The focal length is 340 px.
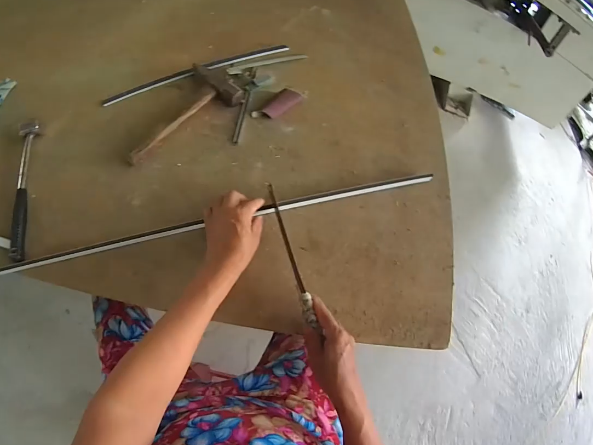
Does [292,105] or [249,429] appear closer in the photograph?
[249,429]

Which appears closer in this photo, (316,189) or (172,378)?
(172,378)

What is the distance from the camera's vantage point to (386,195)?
0.592 m

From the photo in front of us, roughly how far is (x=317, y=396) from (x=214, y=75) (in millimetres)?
587

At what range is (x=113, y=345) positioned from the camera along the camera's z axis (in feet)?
1.540

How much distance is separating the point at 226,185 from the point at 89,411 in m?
0.392

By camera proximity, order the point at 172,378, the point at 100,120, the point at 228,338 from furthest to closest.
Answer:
the point at 228,338
the point at 100,120
the point at 172,378

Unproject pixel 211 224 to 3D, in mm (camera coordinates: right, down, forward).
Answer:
(-119, 3, 463)

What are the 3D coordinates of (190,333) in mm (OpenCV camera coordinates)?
(-119, 128, 360)

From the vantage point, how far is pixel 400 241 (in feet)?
1.873

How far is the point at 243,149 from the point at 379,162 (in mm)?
247

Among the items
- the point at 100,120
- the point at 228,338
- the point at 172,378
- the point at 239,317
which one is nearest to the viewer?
the point at 172,378

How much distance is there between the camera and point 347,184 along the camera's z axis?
1.916 feet

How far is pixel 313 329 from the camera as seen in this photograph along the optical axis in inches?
17.92

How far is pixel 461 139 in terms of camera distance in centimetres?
138.3

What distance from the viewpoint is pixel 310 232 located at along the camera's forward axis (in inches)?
21.47

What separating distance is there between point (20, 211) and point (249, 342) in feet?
2.359

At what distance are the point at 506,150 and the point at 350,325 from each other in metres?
1.438

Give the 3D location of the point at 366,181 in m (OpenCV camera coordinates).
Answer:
(0.125, -0.072, 0.592)

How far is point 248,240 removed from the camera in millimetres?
449

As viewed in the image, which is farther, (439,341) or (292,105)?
(292,105)

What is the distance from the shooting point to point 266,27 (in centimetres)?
69.3

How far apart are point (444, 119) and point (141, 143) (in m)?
1.332
